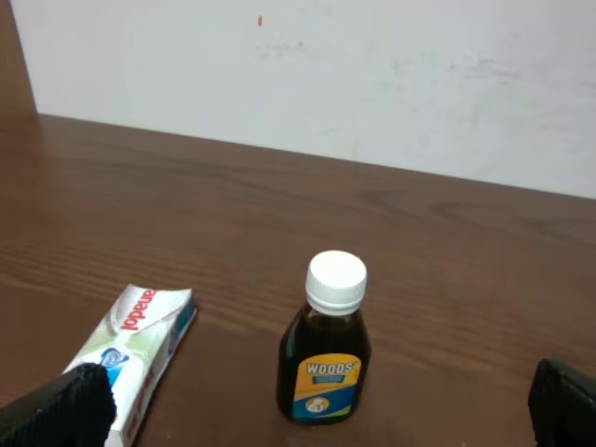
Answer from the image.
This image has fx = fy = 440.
Prompt: What lateral direction should the gripper take to approach the white toothpaste box @ (132, 344)?
Response: left

Prompt: If the robot picked up the white toothpaste box @ (132, 344), would it need to carry it left or right to reach the bottle @ (325, 349)?
Response: right

Prompt: Answer left or right: which side of the hand is the white cap @ (337, 268) on in the photo?
Response: right

Prompt: The white cap @ (337, 268) remains still. In the picture, must the white toothpaste box @ (132, 344) travel down or up to get to it?
Response: up

Prompt: To reach the bottle @ (325, 349), which vertical direction in the picture must the white cap @ (337, 268) travel?
Response: down

